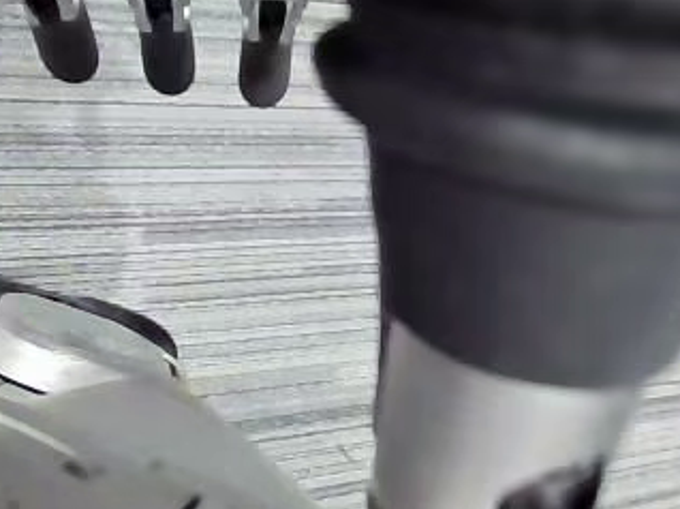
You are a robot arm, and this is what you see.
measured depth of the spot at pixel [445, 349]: 2.9 in
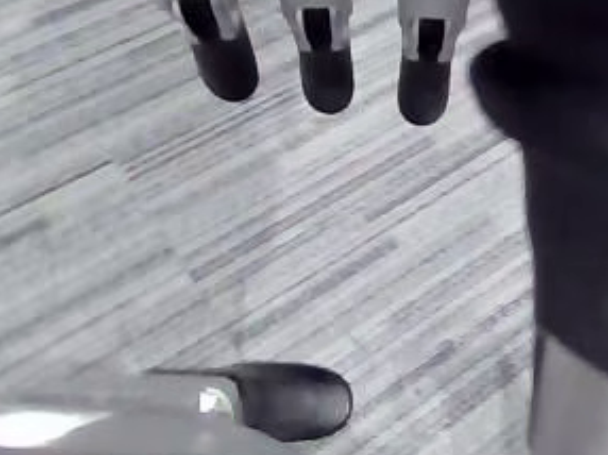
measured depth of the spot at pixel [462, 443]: 21.3 in
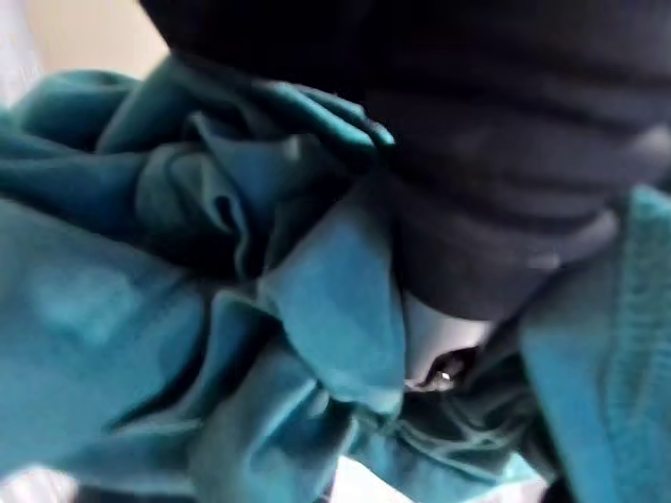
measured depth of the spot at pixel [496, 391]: 3.4 in
